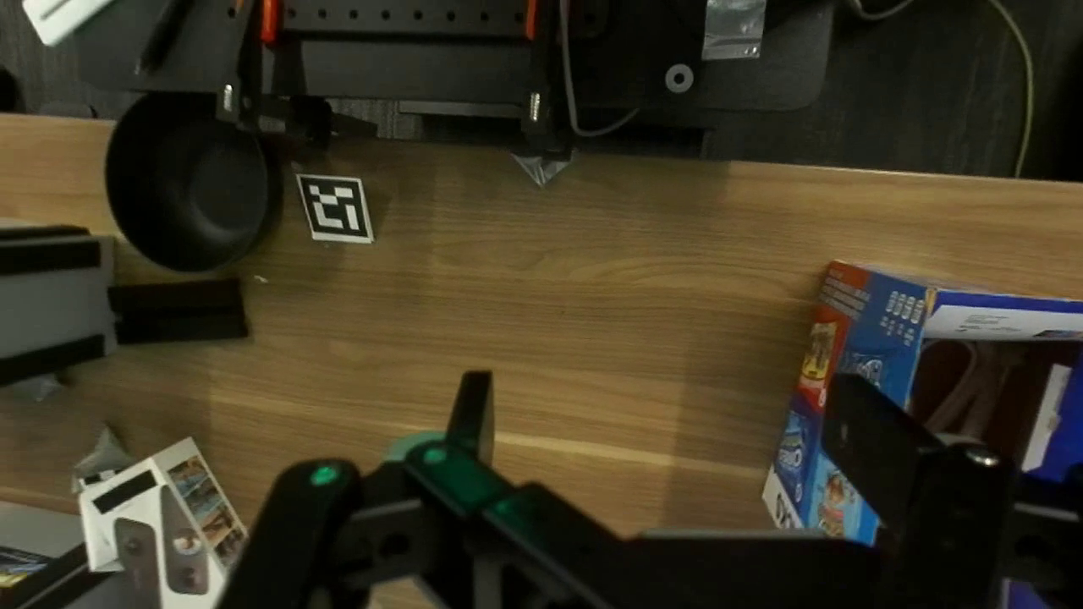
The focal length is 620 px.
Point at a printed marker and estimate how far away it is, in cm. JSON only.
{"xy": [333, 208], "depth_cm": 61.2}
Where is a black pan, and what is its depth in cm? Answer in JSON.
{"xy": [189, 187], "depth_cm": 64.5}
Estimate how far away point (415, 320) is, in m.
0.64
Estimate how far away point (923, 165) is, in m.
1.17
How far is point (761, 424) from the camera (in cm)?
59.0
